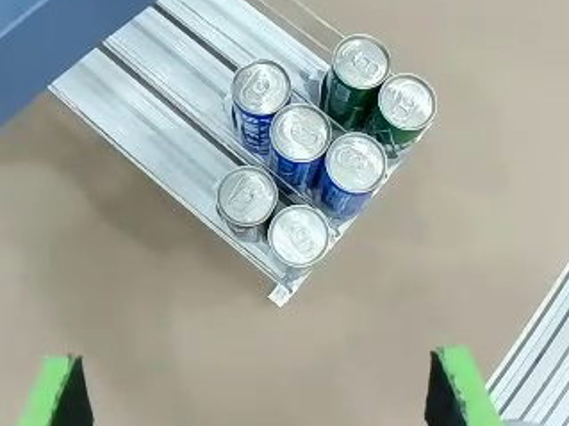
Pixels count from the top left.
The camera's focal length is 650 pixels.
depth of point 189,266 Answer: Close to 650 millimetres.
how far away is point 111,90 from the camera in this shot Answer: Point 111,90 sits about 671 millimetres away.
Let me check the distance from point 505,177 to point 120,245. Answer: approx 420 millimetres
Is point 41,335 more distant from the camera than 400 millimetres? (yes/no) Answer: yes
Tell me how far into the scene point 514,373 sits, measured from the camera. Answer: About 774 millimetres.
